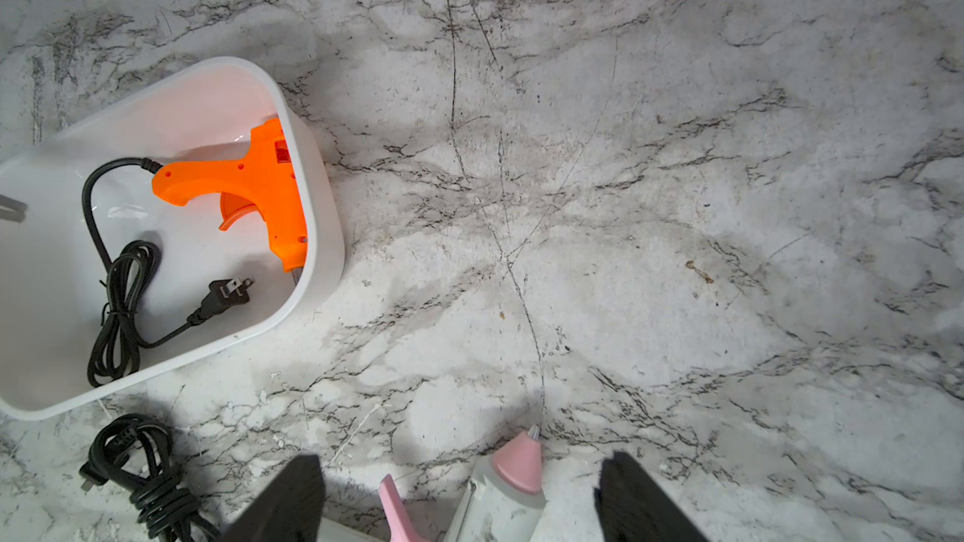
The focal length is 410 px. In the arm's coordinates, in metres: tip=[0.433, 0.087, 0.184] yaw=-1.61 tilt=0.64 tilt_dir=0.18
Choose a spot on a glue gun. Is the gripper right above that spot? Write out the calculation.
Glue gun: at (254, 182)
Going straight down, the gripper lands at: (506, 380)
Gap right in the image: about -0.171 m
Gap up in the image: about 0.120 m
Image right, in the arm's axes = (cos(yaw), sin(yaw)) = (cos(-1.61), sin(-1.61)) = (-0.039, -0.999)
Image up, in the arm's axes = (-sin(yaw), cos(yaw)) = (0.999, -0.039)
Move = gap right * image right + gap up * image up = -0.171 * (-0.039, -0.999) + 0.120 * (0.999, -0.039) = (0.127, 0.166) m
Goal = tip + move = (0.433, 0.087) + (0.127, 0.166) = (0.560, 0.253) m
Length of the move = sqrt(0.127^2 + 0.166^2) = 0.209 m
Lined up (within 0.02 m)? 0.209 >= 0.02, so no
